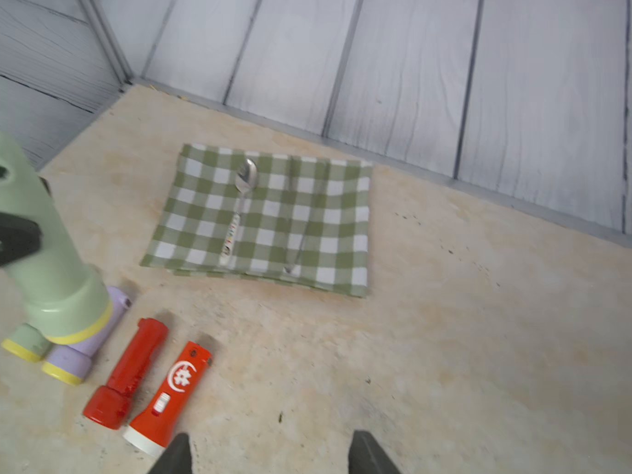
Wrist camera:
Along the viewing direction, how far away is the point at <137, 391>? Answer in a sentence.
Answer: The point at <137, 391> sits about 33.6 centimeters away.
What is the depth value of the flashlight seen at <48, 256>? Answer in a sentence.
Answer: I'd say 14.5 centimeters.
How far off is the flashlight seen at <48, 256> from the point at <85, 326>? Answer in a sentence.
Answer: I get 4.9 centimeters.
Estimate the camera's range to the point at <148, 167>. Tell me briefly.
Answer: 52.5 centimeters or so.
